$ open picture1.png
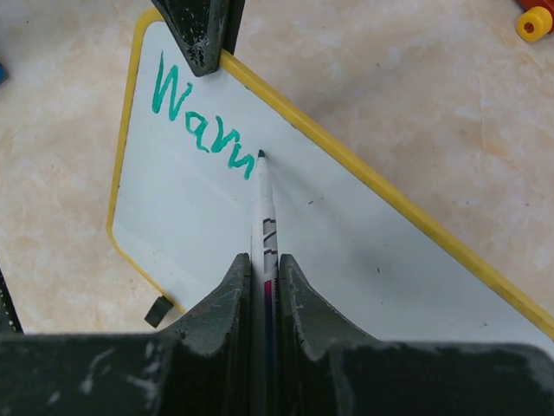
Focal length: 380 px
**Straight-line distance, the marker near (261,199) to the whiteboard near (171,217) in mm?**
roughly 108 mm

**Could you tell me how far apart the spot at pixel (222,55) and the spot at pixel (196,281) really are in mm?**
roughly 164 mm

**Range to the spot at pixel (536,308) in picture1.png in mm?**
roughly 146 mm

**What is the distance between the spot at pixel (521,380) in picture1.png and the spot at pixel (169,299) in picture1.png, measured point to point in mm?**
roughly 300 mm

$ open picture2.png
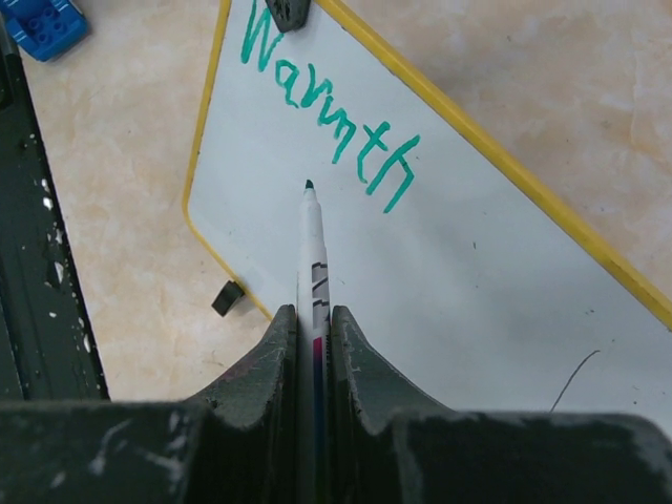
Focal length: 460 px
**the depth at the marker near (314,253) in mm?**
roughly 147 mm

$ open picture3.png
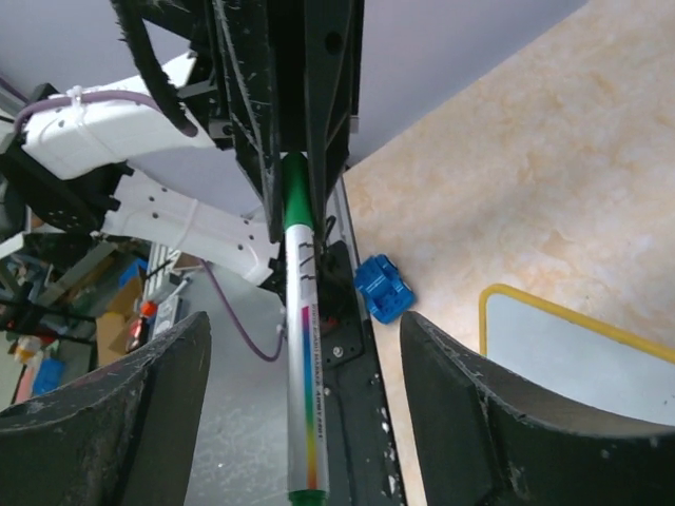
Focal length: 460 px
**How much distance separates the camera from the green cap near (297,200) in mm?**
roughly 178 mm

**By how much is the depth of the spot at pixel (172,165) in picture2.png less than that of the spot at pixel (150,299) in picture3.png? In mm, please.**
623 mm

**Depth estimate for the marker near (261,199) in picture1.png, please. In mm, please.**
roughly 157 mm

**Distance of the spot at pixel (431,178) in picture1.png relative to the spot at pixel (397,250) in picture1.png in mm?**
roughly 197 mm

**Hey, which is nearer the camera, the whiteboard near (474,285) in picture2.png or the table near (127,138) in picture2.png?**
the whiteboard

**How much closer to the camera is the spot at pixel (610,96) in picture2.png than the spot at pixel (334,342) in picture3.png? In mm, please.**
278 mm

